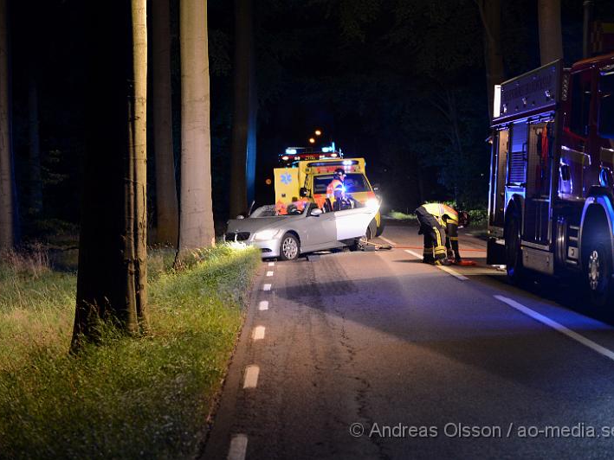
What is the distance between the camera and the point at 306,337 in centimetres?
1141

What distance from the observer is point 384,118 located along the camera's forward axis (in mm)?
61305

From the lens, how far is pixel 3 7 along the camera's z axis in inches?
917

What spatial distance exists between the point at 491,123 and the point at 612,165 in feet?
24.5

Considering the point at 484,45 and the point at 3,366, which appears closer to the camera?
the point at 3,366

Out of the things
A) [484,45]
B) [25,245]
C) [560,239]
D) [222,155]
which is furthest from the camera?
[222,155]

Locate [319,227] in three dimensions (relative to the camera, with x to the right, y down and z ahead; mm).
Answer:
(319, -53, 23602)

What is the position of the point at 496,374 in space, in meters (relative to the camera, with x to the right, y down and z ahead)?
(1.78, 1.36, 9.01)

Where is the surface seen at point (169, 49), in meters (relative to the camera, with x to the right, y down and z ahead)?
(-3.71, -4.86, 25.74)

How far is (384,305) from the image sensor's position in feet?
46.3

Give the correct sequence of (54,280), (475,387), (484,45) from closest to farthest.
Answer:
(475,387)
(54,280)
(484,45)

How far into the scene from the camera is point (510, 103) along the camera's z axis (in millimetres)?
18329

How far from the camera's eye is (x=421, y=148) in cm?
5445

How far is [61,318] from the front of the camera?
42.5 ft

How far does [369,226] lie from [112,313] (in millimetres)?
18748

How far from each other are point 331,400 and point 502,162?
38.5ft

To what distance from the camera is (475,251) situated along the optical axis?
26.0 meters

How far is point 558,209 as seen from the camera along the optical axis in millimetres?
15056

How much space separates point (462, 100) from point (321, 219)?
27613 mm

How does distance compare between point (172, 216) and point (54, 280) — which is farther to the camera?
point (172, 216)

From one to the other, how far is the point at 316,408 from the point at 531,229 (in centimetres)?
945

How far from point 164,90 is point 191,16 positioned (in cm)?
610
